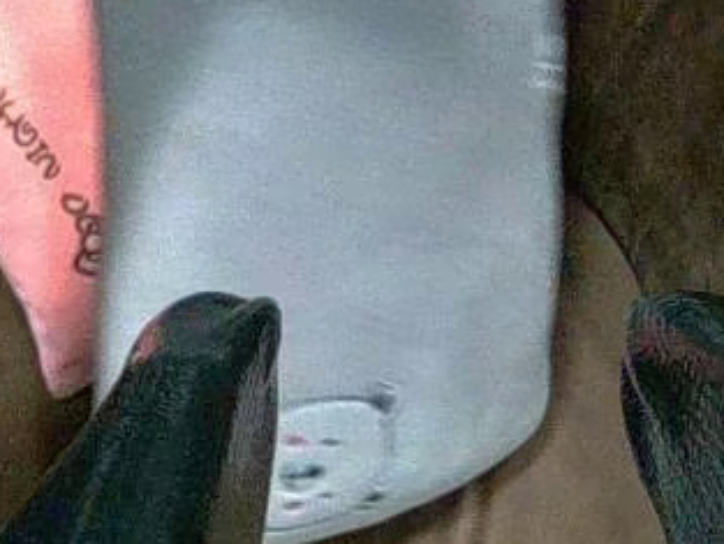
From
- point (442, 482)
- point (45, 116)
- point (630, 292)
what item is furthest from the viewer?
point (630, 292)

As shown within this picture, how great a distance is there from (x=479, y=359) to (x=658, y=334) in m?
0.333

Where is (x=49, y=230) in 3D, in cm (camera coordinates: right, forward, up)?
(-17.8, 54.2, 2.4)

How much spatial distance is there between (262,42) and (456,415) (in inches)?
7.38

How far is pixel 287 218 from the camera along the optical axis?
371mm

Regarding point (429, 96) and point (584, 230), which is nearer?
point (429, 96)

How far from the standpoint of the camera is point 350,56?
36.2 cm

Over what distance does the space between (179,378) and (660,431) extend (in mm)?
48

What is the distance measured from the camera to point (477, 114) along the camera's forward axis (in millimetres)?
384

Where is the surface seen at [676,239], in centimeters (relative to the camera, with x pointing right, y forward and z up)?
(20.5, 61.2, 2.1)

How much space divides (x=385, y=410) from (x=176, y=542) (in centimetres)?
35.1

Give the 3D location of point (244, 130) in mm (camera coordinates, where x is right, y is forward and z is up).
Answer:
(-45, 361, 54)

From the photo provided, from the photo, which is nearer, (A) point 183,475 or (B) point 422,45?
(A) point 183,475

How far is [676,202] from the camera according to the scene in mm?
613

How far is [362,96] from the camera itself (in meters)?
0.367

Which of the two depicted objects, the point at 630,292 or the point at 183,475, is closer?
the point at 183,475

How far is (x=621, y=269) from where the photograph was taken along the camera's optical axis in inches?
25.34

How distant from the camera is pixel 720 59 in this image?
582mm

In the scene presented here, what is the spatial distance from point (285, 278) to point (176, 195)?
0.173 ft

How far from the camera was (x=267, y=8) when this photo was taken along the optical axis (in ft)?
1.155

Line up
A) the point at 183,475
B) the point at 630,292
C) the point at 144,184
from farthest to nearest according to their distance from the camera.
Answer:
the point at 630,292 > the point at 144,184 > the point at 183,475

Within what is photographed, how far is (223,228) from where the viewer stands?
367 millimetres

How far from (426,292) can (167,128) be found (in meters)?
0.126
